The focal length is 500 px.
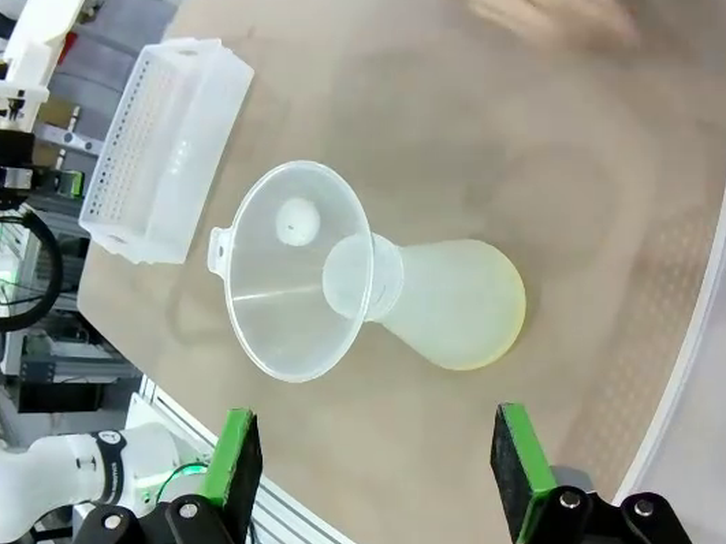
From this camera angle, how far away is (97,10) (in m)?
3.18

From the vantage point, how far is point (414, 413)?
1.350ft

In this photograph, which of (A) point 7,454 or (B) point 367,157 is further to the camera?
(A) point 7,454

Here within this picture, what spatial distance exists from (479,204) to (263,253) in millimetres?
222

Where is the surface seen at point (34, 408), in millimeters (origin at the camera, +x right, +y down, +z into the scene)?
(-1623, 651, 2006)

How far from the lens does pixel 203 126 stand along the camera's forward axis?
56.1cm

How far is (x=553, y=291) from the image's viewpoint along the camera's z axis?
366 millimetres

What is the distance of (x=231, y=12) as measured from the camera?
0.66 meters

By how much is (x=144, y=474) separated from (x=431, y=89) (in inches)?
27.44

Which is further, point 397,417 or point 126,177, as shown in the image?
point 126,177

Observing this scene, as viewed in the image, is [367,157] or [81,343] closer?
[367,157]

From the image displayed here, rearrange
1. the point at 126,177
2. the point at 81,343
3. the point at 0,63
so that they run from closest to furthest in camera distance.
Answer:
the point at 126,177 → the point at 0,63 → the point at 81,343

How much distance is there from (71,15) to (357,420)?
1395 millimetres

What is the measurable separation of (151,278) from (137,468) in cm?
31.5

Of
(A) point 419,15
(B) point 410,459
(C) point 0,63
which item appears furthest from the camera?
(C) point 0,63

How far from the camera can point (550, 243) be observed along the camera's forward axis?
373 millimetres

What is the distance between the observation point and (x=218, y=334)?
22.00 inches

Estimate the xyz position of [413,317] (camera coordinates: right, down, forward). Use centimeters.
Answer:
(2.8, 2.6, 27.7)

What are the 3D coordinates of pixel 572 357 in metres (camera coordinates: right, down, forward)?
(0.159, 0.063, 0.350)

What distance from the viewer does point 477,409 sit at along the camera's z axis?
0.38 m

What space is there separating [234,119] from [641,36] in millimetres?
474

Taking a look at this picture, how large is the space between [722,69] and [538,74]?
167mm

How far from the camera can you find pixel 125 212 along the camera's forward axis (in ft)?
2.29
